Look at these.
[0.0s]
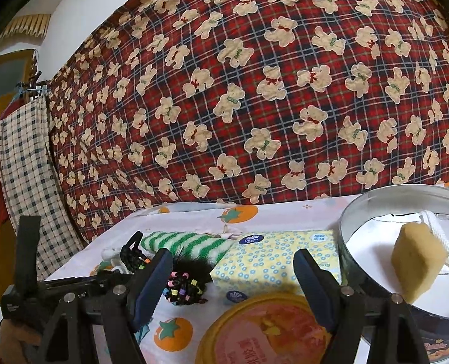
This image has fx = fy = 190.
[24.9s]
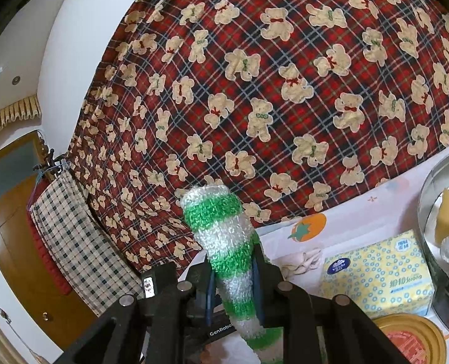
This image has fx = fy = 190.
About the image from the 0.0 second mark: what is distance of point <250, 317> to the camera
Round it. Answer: ~5 inches.
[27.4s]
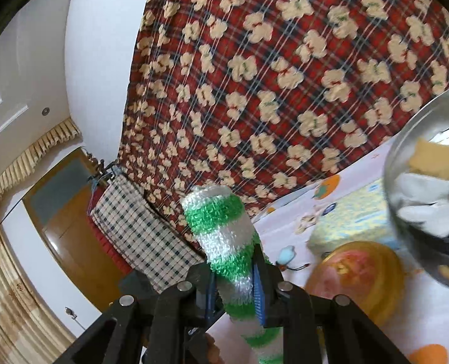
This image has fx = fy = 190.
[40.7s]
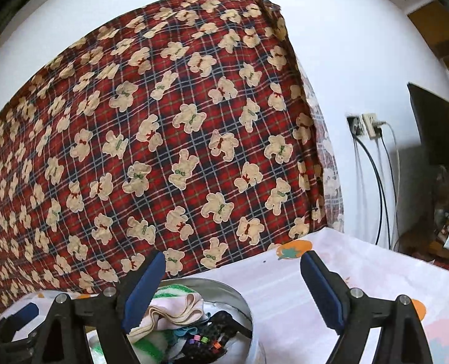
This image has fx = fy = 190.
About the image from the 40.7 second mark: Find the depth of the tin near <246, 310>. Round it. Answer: ~7 inches.
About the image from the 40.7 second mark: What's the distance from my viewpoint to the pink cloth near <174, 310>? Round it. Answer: ~6 inches.
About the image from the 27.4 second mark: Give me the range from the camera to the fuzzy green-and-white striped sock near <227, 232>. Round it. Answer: ~4 inches.
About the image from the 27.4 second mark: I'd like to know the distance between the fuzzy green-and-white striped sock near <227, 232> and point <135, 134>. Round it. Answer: ~34 inches.
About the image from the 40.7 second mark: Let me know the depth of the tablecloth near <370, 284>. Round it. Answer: ~8 inches.
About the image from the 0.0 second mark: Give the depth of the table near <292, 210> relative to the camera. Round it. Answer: ~15 inches.
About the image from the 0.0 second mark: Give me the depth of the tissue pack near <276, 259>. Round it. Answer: ~7 inches.
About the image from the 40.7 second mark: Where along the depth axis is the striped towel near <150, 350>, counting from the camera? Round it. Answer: ~4 inches.
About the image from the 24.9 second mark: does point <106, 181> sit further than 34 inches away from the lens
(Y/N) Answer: N.
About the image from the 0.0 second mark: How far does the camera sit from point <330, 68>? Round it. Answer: ~11 inches.
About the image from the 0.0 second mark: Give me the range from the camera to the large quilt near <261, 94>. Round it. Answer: ~14 inches.
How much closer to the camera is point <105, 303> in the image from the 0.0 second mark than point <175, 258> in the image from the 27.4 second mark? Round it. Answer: 41 inches.
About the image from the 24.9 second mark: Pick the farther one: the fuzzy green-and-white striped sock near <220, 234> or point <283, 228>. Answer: Point <283, 228>.
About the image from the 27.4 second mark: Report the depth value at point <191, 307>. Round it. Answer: ~3 inches.
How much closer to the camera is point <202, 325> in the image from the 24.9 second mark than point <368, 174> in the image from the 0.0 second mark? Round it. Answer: 11 inches.
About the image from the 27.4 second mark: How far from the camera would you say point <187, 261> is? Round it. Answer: ~43 inches.
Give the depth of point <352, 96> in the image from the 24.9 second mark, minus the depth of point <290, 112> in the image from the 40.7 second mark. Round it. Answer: -7 inches.
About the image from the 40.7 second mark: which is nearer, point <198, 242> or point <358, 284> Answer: Point <358, 284>.
